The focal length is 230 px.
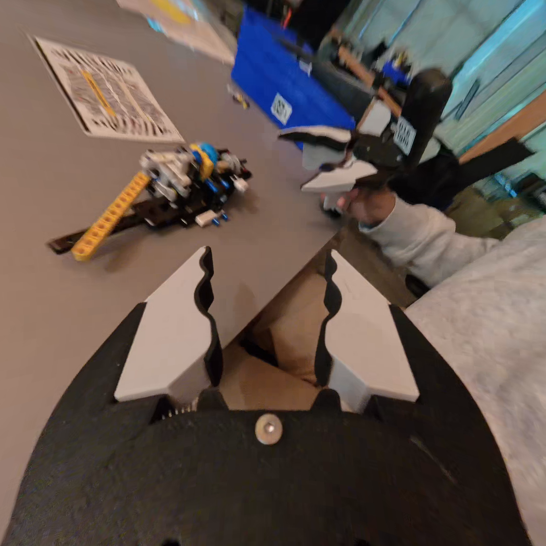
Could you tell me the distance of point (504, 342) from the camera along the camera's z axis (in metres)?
0.198

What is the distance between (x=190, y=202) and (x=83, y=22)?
325 millimetres

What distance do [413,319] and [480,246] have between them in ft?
0.670

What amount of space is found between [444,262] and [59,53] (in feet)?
1.913

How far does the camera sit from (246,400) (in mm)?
215

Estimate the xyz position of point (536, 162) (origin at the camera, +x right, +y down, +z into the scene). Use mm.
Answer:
(5266, -2216, 4583)

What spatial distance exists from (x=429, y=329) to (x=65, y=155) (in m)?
0.392

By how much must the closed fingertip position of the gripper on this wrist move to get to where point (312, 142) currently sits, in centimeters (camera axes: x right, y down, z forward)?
(5.3, -16.3, 15.8)

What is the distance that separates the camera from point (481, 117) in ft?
15.361

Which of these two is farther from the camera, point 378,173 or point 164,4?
point 164,4

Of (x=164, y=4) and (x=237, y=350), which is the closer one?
(x=237, y=350)

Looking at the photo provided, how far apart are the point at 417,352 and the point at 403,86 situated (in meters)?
1.842

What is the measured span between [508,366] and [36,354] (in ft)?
1.090

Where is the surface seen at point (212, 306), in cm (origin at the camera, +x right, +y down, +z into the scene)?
(-5.4, 2.9, 20.3)

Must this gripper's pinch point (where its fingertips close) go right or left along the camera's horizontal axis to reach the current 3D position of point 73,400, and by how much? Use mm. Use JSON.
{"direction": "left", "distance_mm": 51}

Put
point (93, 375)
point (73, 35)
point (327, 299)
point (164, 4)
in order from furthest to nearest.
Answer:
point (164, 4)
point (73, 35)
point (327, 299)
point (93, 375)

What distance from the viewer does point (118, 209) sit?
17.5cm

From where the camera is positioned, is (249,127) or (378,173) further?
(249,127)

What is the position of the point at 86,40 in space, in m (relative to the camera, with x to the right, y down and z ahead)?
(-0.240, -0.300, 0.295)

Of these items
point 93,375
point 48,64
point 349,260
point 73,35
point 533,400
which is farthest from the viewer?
point 349,260

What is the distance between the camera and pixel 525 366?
17.8 centimetres

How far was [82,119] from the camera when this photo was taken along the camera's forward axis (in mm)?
230

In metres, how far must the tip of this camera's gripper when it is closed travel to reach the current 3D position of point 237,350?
0.122

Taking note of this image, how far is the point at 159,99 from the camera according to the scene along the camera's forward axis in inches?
12.42

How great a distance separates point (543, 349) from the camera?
17.9cm

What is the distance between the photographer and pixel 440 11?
464.7cm

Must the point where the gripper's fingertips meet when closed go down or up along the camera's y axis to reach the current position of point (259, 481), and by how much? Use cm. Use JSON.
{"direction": "down", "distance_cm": 5.3}
